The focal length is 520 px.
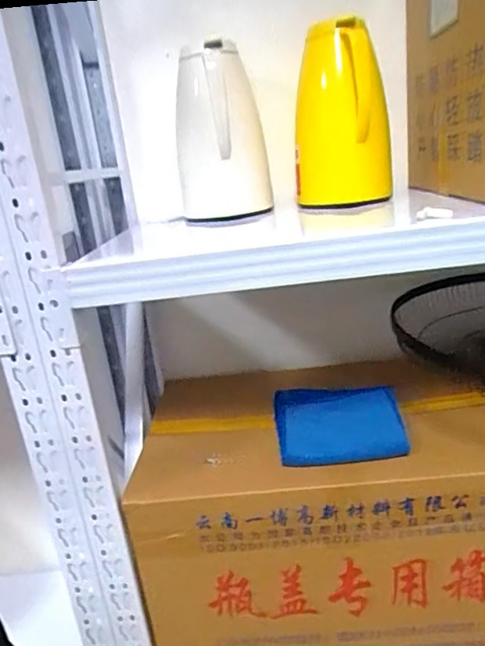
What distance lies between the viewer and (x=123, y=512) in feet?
2.36

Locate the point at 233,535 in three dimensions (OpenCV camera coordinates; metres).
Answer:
(-0.013, 0.295, 0.719)

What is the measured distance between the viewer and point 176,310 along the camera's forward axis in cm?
116.1

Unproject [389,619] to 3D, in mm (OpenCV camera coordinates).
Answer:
(213, 430, 752)

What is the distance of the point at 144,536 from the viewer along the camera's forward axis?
0.73 meters

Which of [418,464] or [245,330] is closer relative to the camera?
[418,464]

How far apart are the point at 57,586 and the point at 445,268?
0.94m

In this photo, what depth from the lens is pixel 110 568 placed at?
0.75m

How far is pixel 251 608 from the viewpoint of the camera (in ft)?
2.49

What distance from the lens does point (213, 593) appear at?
2.482ft

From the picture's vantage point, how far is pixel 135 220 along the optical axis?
100.9 centimetres

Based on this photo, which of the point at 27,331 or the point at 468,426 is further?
the point at 468,426

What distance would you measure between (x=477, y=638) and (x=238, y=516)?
16.02 inches

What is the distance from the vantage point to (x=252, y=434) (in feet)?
2.75

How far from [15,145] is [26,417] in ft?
1.11

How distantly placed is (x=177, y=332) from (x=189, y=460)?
0.47m

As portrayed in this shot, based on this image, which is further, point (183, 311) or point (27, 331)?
point (183, 311)

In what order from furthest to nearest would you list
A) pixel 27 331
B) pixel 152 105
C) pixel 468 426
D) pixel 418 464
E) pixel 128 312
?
pixel 128 312 → pixel 152 105 → pixel 468 426 → pixel 418 464 → pixel 27 331

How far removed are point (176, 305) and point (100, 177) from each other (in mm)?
314

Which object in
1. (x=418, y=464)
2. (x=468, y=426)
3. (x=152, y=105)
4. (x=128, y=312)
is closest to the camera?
(x=418, y=464)

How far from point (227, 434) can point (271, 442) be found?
8.0cm

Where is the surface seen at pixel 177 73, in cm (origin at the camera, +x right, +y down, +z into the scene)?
(-10.7, -41.3, 85.7)

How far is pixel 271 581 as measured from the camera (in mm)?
742
